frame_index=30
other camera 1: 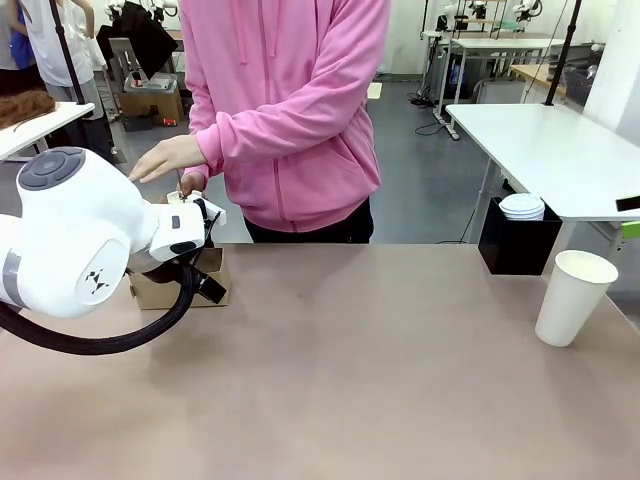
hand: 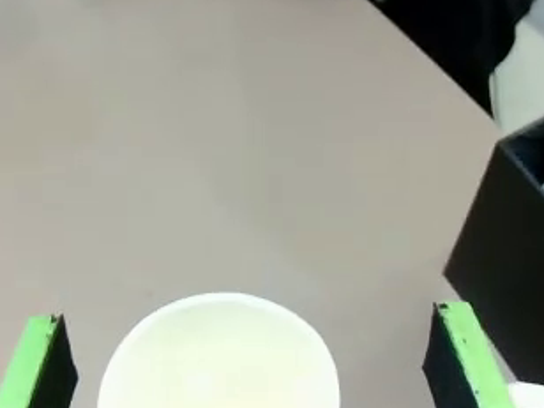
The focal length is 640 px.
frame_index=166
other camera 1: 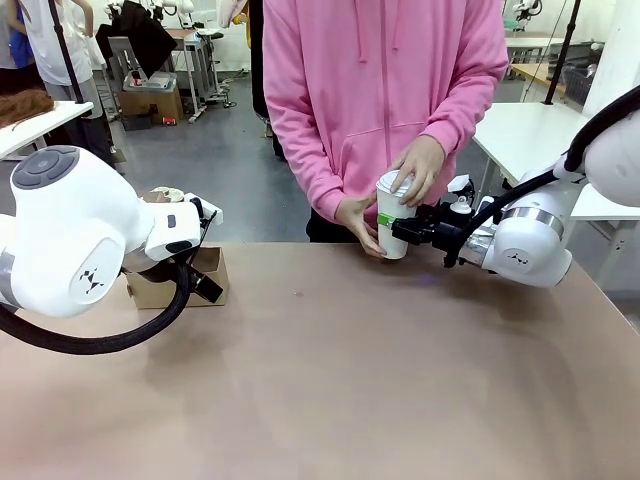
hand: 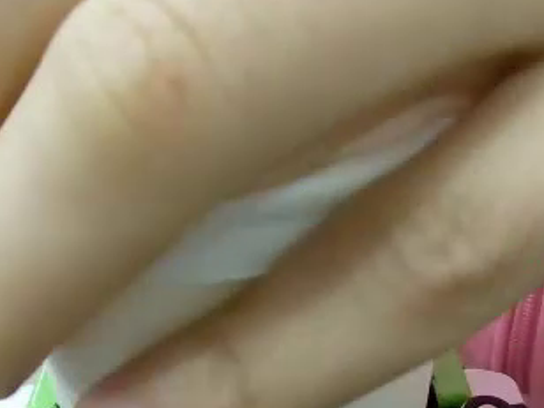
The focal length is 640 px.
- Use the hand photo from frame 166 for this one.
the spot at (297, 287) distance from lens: 6.7 centimeters.
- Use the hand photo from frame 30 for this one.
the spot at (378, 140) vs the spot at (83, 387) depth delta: 10.8 centimeters.
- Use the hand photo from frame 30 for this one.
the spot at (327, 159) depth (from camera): 49.2 centimeters.
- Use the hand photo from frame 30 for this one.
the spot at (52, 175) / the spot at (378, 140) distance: 26.0 centimeters.
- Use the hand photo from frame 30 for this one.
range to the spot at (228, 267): 44.2 centimeters.
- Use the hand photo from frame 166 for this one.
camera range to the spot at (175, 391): 7.1 centimeters.
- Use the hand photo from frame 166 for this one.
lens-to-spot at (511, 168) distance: 6.1 centimeters.
